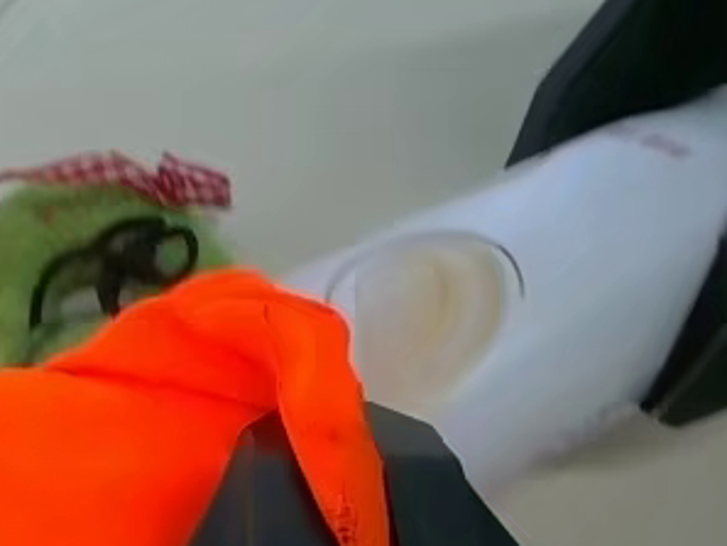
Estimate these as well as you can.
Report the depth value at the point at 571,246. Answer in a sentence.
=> The camera sees the point at 571,246 at a depth of 123 mm.
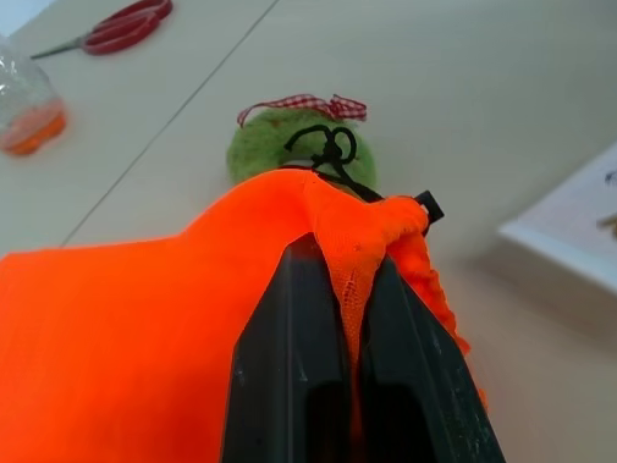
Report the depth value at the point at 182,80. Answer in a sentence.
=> The camera sees the point at 182,80 at a depth of 330 mm.
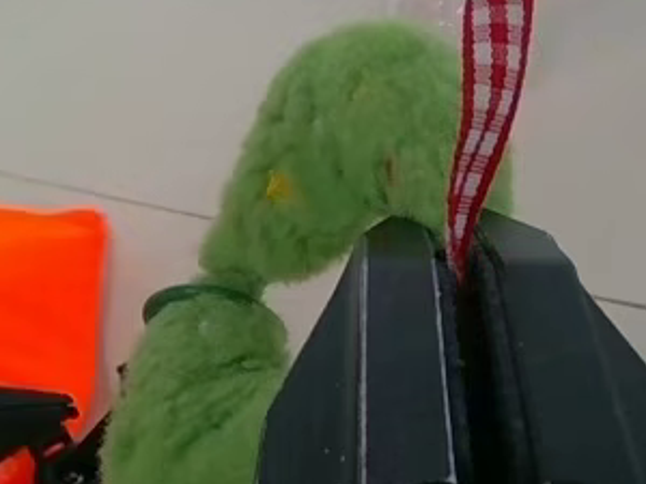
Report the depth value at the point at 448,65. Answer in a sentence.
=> The camera sees the point at 448,65 at a depth of 104 mm.
